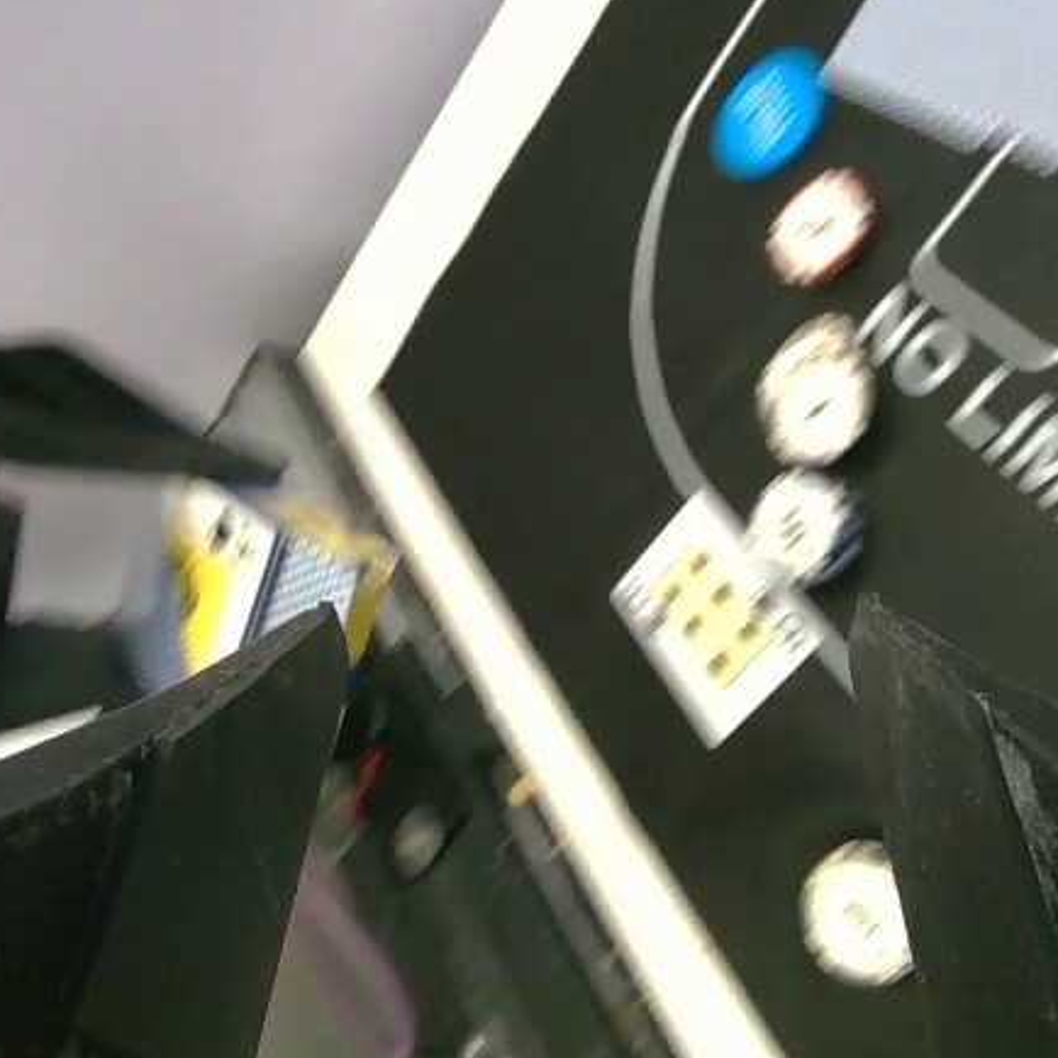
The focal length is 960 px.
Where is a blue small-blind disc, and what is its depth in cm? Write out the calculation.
Pixel: (771, 115)
Opposite edges: (727, 175), (816, 56)
Apparent size = √((816 − 727)² + (175 − 56)²) = 149 px
True size ≈ 6.1 cm
Distance = focal length × true size ÷ apparent size = 960 × 6.1 ÷ 149 = 39.3 cm
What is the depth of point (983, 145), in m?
0.350
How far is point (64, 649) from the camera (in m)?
0.277
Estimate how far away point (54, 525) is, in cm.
70.2
